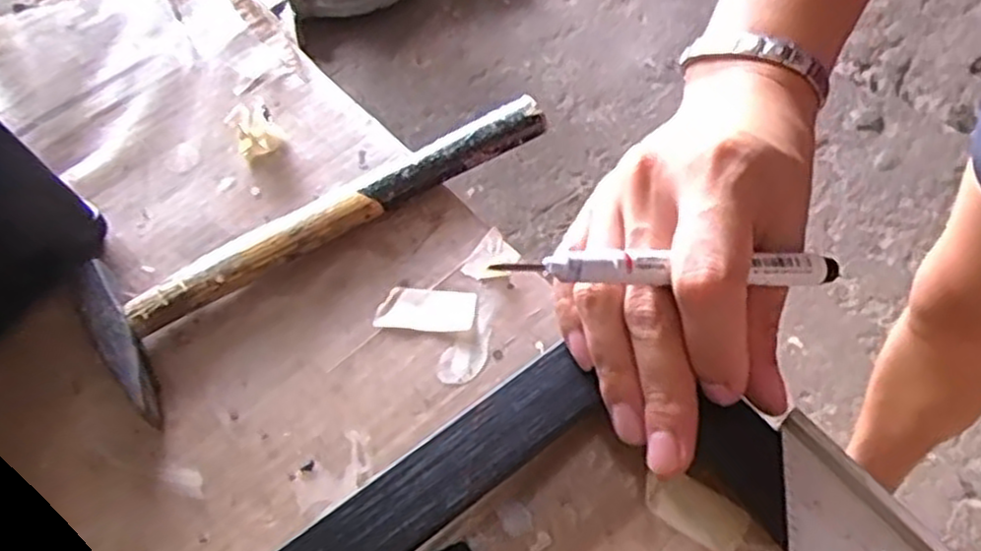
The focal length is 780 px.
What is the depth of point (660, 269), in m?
0.24
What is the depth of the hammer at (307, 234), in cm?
32.9
